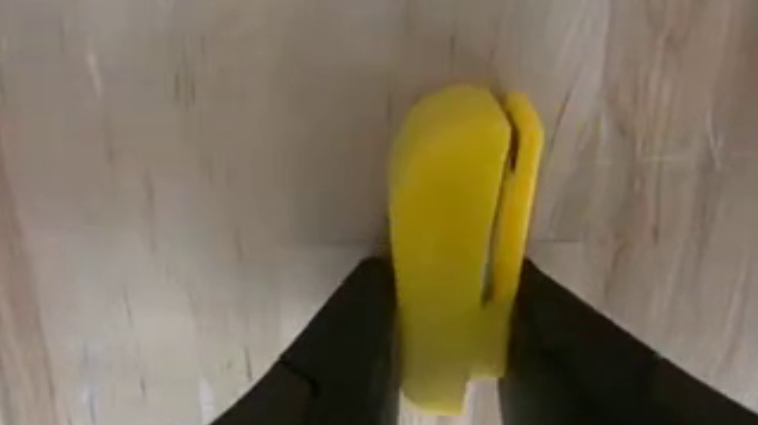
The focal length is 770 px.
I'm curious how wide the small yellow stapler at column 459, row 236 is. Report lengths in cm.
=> 1.6 centimeters
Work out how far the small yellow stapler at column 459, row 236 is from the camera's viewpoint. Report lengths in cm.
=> 9.2 centimeters
